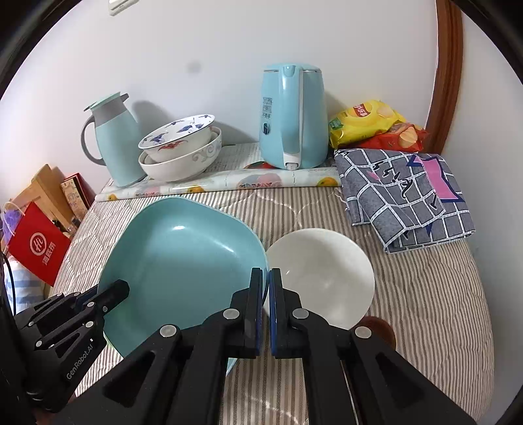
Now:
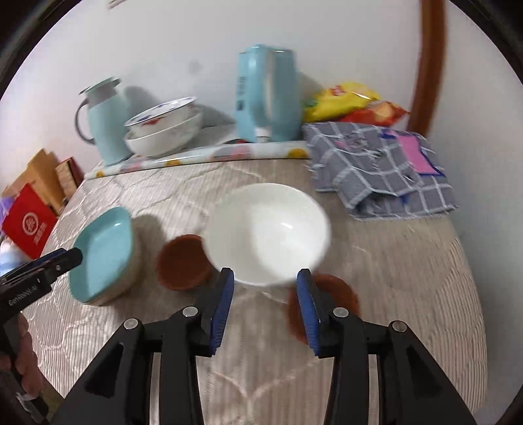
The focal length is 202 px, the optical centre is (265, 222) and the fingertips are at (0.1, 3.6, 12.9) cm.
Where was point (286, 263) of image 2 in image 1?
[330, 304]
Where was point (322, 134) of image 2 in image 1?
[355, 165]
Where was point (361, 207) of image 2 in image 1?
[394, 243]
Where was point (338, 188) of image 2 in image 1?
[374, 225]
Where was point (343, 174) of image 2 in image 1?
[379, 212]
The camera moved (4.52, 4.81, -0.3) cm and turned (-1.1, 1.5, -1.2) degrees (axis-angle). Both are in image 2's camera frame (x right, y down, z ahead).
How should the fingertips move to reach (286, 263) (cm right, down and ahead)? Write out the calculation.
In image 1: (330, 304)
Lens distortion: too large to triangulate
Estimated depth ≈ 21.7 cm
Right of the camera = (x - centre x) · depth / focal length = (286 - 265) · 21.7 / 202 = 2.3 cm
Down from the camera = (y - centre y) · depth / focal length = (263 - 222) · 21.7 / 202 = 4.4 cm
Offset = (right, down, depth) - fingertips = (2.3, 4.4, 21.7) - (0.1, 3.6, 12.9) = (2.2, 0.8, 8.8) cm
If I closed now, would that point be between the fingertips? no
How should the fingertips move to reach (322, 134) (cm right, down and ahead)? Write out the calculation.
In image 1: (355, 165)
Lens distortion: too large to triangulate
Estimated depth ≈ 29.8 cm
Right of the camera ≈ 9.3 cm
Down from the camera ≈ -14.5 cm
Offset = (right, down, depth) - fingertips = (9.3, -14.5, 29.8) - (0.1, 3.6, 12.9) = (9.2, -18.1, 16.9) cm
If I closed now, would that point be between the fingertips? no
